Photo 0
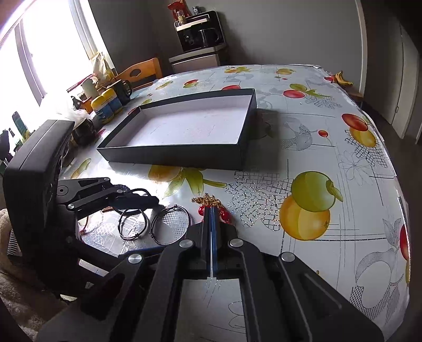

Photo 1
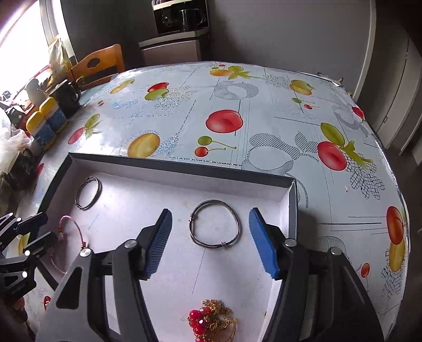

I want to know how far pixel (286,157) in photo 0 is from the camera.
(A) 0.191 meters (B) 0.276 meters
(A) 0.191 meters
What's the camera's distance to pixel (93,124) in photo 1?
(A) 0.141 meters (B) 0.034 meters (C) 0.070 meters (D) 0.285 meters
(D) 0.285 meters
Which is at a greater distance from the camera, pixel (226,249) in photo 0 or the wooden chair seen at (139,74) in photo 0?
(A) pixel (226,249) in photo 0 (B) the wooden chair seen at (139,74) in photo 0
(B) the wooden chair seen at (139,74) in photo 0
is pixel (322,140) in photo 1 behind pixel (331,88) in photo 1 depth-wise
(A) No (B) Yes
(A) No
